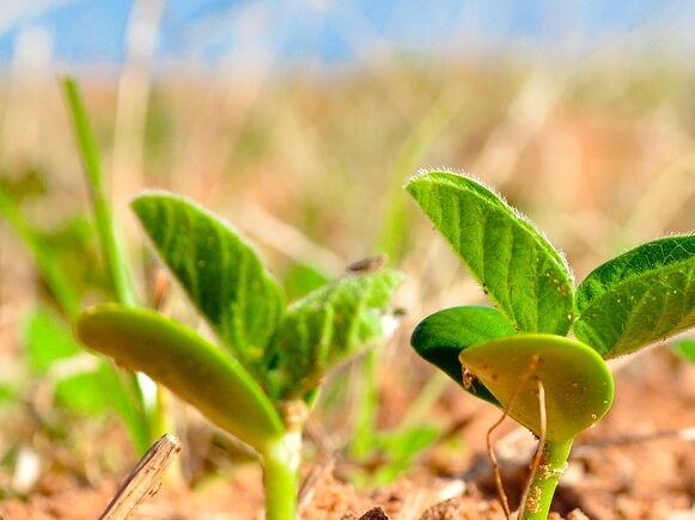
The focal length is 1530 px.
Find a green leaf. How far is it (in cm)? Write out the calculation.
Pixel: (183, 367)
Opposite edges: (87, 310), (284, 432)
Size in the image = sqrt((284 - 87)**2 + (432 - 310)**2) = 232 px
True size ~ 2.0 cm
Distance = focal length * true size / size in the image = 1530 * 2.0 / 232 = 13.2 cm
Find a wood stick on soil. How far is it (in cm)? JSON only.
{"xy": [119, 509], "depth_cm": 15.3}
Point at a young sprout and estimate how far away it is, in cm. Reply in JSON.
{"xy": [558, 307], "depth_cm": 14.4}
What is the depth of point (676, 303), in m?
0.14
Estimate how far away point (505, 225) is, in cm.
14.0
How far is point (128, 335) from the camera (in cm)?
12.9
